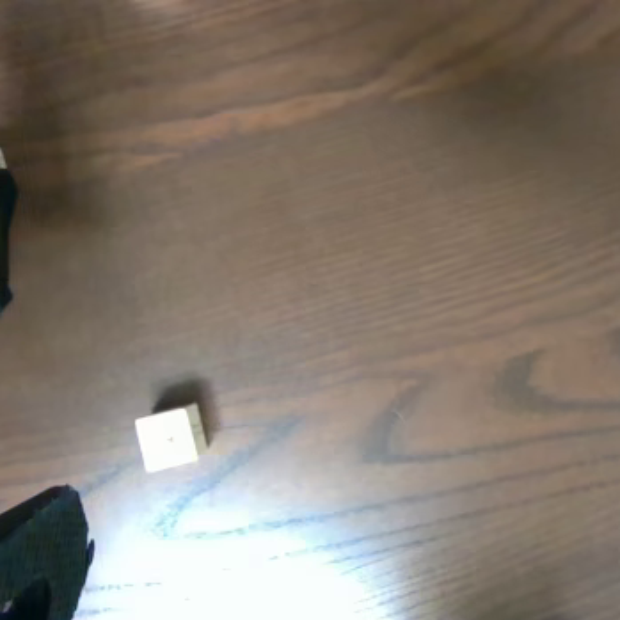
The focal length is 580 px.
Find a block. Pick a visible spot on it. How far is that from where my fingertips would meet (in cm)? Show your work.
Where the fingertips would meet: at (355, 529), depth ≈ 9.5 cm
Block: at (171, 432), depth ≈ 32.8 cm
Ahead = object depth - fingertip depth = 32.8 - 9.5 = 23.3 cm
Right of the fingertips ≈ -10.6 cm
Down from the fingertips ≈ 3.1 cm
Total distance = √(ahead² + right² + down²) = √(23.3² + (-10.6)² + 3.1²) = 25.8 cm
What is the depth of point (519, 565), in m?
0.361
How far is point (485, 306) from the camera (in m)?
0.367
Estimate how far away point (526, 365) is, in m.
0.366
